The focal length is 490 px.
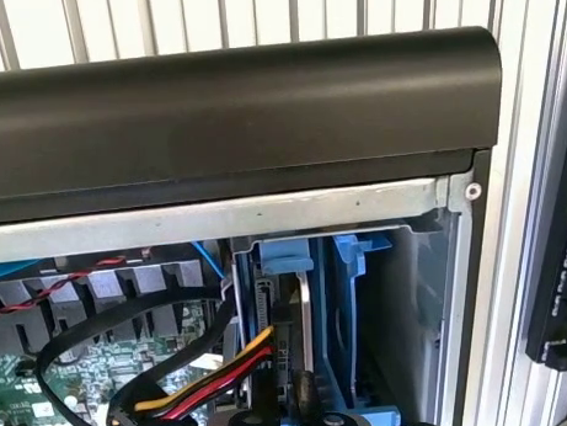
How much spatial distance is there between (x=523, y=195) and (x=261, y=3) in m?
0.213

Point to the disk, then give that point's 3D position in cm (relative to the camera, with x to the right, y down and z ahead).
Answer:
(278, 265), at (-0.2, 1.6, 15.1)

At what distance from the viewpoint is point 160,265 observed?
20.9 cm

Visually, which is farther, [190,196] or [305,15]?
[305,15]

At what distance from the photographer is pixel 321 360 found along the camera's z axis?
0.691 feet

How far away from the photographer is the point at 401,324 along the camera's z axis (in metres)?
0.212

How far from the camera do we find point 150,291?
0.216 metres

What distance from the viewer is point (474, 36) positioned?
0.443 ft

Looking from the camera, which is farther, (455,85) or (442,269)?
(442,269)

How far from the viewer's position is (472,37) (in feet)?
0.442

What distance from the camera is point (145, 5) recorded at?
27.2 centimetres

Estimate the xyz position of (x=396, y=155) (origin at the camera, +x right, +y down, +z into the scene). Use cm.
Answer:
(3.1, -1.5, 13.6)

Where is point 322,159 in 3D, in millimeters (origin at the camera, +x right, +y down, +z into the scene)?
(10, -14, 132)

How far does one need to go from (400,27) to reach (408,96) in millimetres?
185

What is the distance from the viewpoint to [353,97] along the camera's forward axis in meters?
0.129

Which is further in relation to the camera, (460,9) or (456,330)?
(460,9)

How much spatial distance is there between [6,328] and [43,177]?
0.129 m

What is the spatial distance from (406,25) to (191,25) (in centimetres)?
12.5
